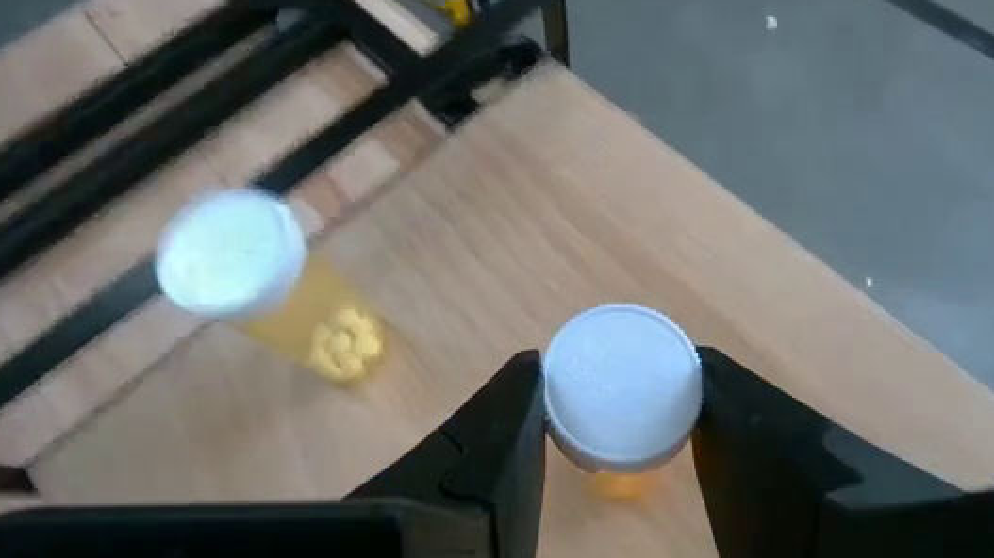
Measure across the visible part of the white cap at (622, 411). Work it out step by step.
Real size ≈ 2.7 cm
Opposite edges: (622, 306), (622, 470)
Size in pixels = 470 − 306 = 164 px
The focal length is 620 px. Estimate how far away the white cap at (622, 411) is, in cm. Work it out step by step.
Depth = focal length × real size / size in pixels = 620 × 2.7 / 164 = 10.2 cm
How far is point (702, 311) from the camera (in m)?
0.169
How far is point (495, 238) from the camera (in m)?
0.183
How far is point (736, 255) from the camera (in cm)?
17.5
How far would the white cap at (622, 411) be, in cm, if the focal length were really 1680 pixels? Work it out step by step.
Depth = focal length × real size / size in pixels = 1680 × 2.7 / 164 = 27.7 cm
